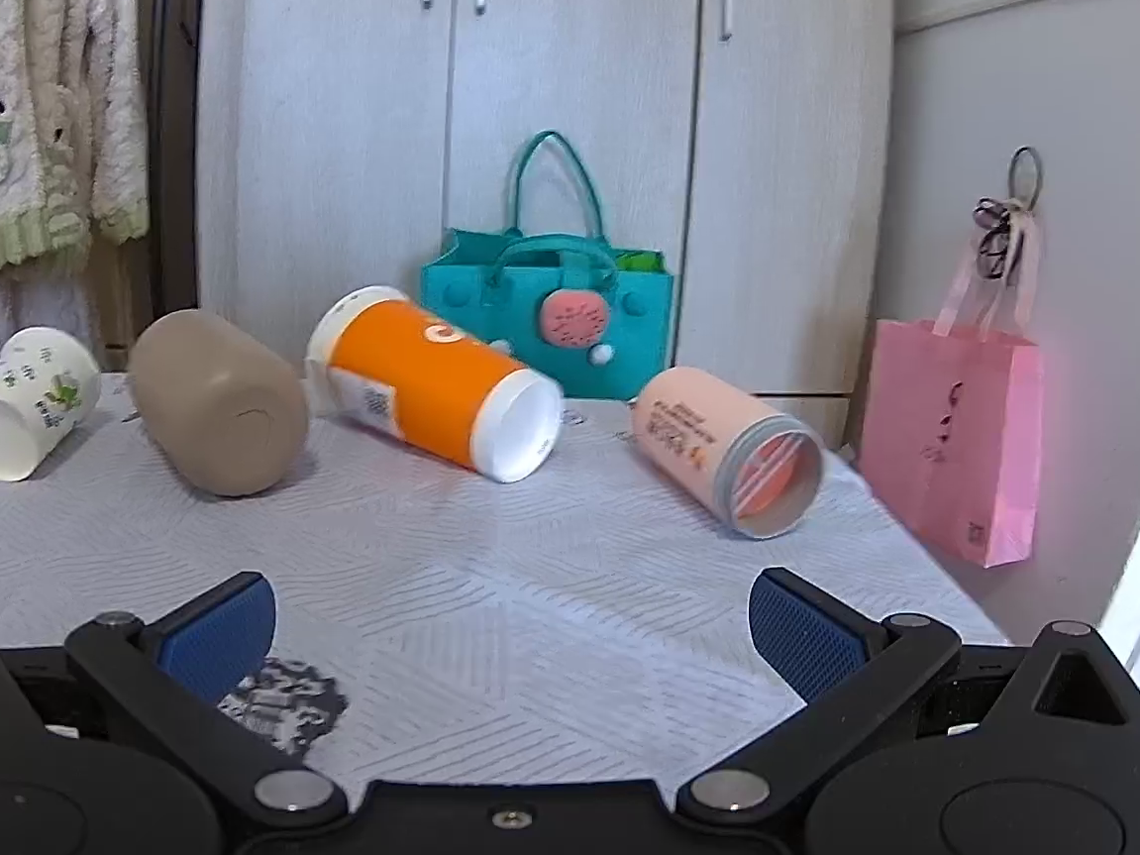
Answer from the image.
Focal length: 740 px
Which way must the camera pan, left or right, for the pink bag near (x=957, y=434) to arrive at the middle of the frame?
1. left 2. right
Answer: 2. right
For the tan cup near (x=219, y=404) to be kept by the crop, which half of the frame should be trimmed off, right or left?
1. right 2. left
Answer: 1. right
